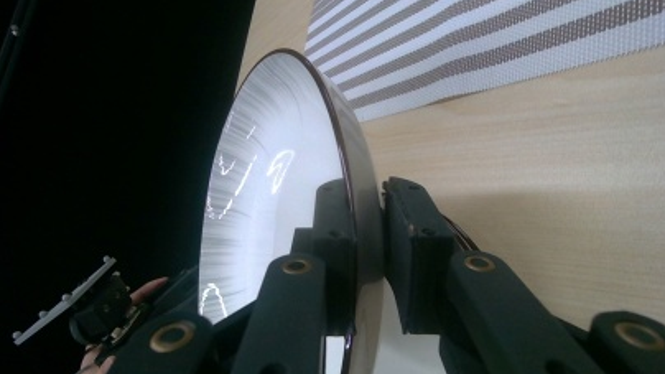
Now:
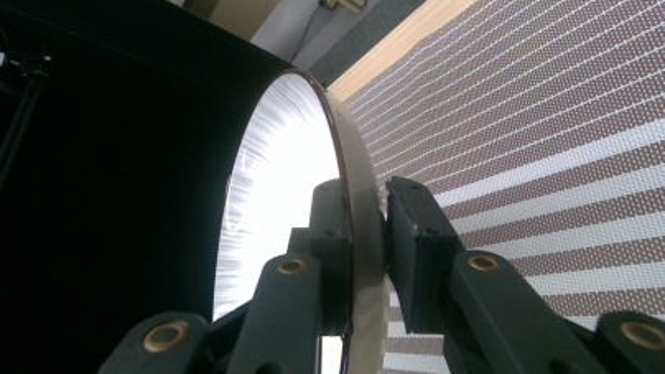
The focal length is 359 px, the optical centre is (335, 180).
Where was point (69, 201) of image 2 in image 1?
[102, 31]
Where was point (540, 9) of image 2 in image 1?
out of view
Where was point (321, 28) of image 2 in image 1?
out of view
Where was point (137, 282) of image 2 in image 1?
[163, 123]
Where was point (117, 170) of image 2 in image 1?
[149, 9]
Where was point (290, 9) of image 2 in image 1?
out of view
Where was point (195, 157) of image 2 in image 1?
[226, 12]
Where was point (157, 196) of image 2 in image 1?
[186, 45]
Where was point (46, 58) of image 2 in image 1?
out of view
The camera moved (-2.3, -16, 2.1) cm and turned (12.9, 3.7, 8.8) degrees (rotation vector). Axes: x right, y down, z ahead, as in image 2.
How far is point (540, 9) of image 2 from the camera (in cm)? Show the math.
Match in image 1: out of view, so can't triangulate
Depth: about 24.4 cm
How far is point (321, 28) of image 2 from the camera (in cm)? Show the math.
Match in image 1: out of view, so can't triangulate
Depth: about 186.3 cm
